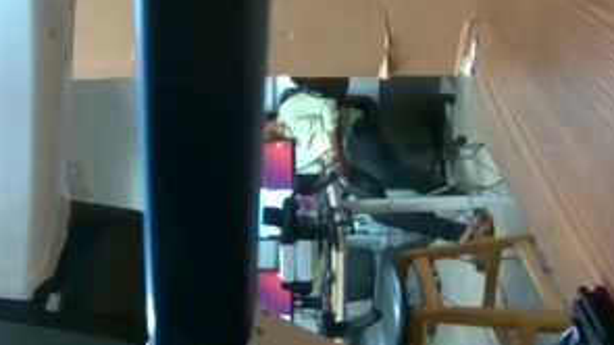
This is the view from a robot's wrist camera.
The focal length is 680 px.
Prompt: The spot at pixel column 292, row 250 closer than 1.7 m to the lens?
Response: no

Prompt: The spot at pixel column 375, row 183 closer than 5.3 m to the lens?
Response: yes

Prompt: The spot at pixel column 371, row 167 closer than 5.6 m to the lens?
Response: yes

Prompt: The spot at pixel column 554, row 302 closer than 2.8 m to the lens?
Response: yes

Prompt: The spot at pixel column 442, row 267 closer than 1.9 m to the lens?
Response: no

